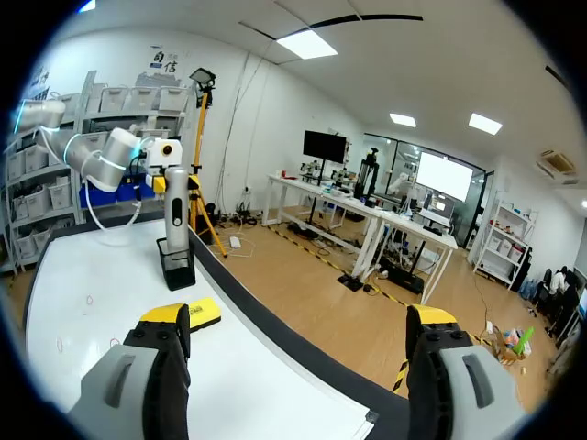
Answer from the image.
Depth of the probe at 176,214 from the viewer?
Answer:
Approx. 0.32m
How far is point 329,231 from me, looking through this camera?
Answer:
Approx. 3.13m
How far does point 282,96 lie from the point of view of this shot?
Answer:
Approx. 2.81m
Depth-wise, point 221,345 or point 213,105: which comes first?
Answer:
Point 221,345
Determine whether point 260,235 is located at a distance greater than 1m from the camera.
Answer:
Yes
